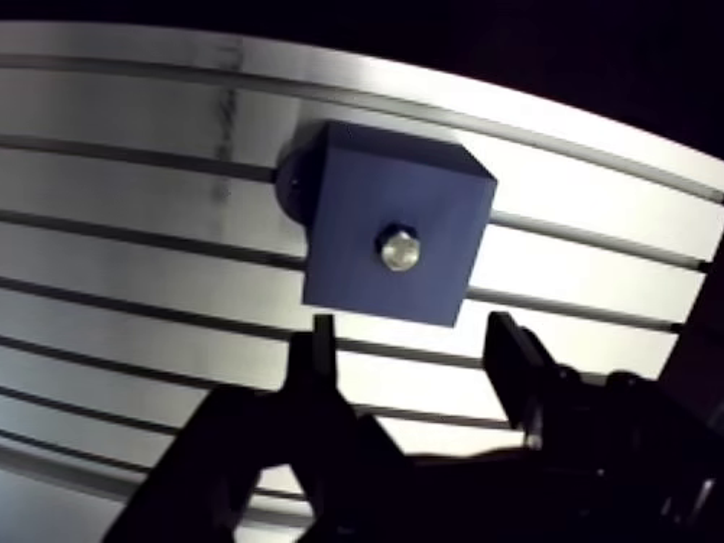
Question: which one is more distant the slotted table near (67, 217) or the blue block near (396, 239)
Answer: slotted table

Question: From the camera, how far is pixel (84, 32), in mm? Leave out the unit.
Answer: 255

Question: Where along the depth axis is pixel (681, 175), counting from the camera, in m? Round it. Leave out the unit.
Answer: 0.31

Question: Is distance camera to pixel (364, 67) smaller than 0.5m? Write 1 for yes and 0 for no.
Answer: 1

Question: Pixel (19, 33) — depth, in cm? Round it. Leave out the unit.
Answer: 25

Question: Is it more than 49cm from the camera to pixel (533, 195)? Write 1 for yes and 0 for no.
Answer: 0

